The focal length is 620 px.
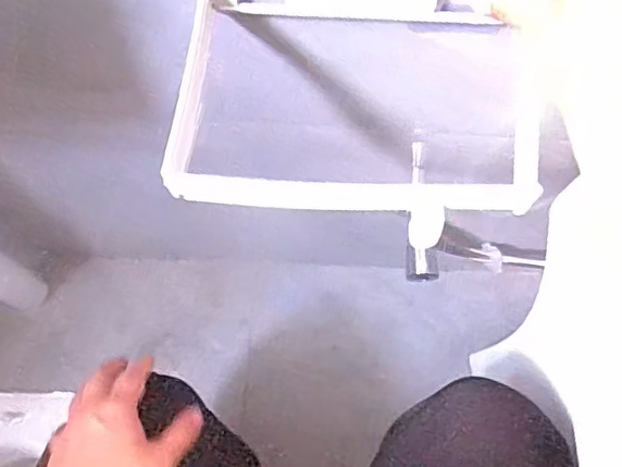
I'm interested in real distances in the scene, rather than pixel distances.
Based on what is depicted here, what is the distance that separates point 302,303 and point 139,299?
22.5 centimetres

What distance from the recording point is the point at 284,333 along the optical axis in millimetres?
848

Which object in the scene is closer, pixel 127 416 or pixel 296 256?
pixel 127 416

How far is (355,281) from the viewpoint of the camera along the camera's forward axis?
848mm

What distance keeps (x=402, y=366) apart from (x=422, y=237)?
0.54 m

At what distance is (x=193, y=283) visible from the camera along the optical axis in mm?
862

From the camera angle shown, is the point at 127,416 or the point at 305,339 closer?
the point at 127,416

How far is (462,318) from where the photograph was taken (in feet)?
2.78

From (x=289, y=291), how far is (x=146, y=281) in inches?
7.84

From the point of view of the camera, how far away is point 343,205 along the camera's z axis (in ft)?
1.04

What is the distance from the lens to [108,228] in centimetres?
83.2

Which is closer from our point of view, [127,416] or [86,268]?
[127,416]

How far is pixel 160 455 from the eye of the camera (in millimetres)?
460

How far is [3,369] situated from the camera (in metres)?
0.83

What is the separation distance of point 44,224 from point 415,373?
515mm

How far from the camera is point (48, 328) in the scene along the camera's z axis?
83.7 cm

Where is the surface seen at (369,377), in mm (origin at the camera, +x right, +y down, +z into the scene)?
(79, 194, 837)

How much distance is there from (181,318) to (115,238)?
13.9 centimetres

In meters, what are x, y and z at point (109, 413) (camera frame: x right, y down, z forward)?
(-0.146, 0.130, 0.456)

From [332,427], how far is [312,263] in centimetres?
22.0

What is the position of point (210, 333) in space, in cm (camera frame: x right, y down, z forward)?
(-13.7, 13.7, 85.1)
